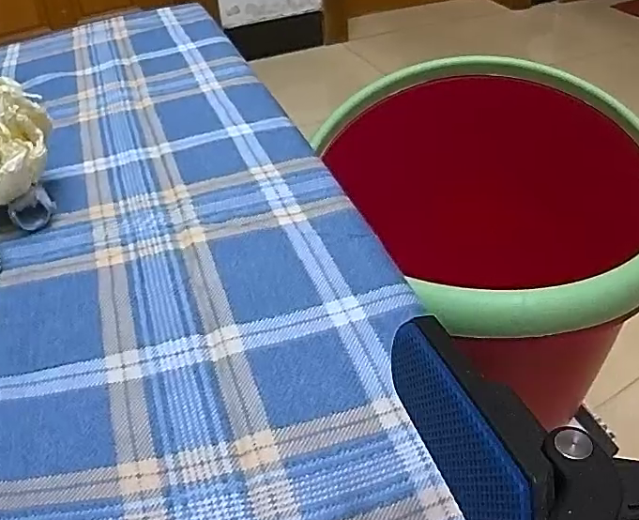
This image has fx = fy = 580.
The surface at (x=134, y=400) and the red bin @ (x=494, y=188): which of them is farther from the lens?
the red bin @ (x=494, y=188)

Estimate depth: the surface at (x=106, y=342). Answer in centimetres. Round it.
21 cm

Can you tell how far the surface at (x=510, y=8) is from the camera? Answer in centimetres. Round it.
211 cm

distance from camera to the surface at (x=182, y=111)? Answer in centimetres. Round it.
35 cm

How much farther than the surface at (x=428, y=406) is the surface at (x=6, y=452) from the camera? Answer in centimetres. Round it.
6 cm

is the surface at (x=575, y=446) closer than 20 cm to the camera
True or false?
true

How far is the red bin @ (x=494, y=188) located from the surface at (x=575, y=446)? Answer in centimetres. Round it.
40 cm

